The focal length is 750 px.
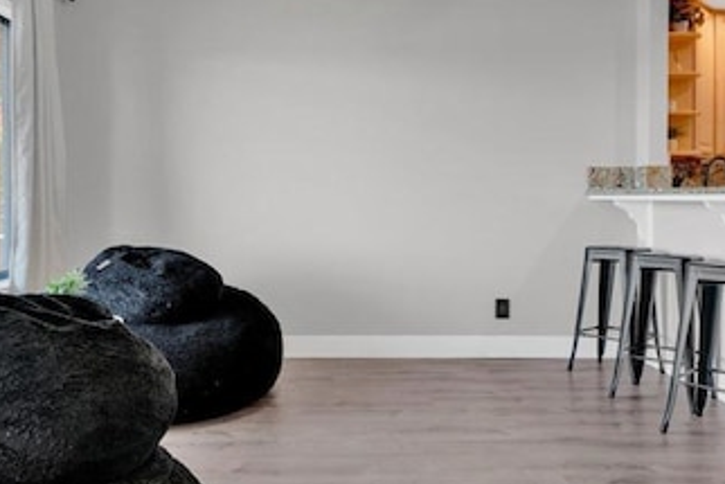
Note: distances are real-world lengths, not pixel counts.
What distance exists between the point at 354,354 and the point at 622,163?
2128mm

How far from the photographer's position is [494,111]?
4924 millimetres

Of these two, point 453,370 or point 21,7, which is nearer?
point 21,7

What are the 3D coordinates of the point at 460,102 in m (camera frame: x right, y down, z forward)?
(0.63, -0.91, 4.91)

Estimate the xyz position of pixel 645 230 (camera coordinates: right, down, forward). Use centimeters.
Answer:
(174, -7, 477)

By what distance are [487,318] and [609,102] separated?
1.61 meters

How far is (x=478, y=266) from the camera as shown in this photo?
4.93 meters

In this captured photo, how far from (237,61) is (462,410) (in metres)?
2.61

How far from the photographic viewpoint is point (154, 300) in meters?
3.63

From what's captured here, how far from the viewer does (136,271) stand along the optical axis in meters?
3.75

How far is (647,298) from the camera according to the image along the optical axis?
13.7 feet

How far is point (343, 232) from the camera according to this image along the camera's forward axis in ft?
16.0

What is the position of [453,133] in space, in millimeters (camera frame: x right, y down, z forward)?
(586, -706, 4910)

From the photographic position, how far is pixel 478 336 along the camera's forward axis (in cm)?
494

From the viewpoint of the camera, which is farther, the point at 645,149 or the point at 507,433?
the point at 645,149

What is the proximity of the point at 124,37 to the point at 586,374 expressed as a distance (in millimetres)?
3543

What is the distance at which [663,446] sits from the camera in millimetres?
3163

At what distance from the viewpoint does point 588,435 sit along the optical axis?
3307mm

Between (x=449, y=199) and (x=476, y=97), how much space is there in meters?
0.68

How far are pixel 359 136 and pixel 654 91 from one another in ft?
6.10

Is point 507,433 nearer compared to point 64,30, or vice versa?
point 507,433
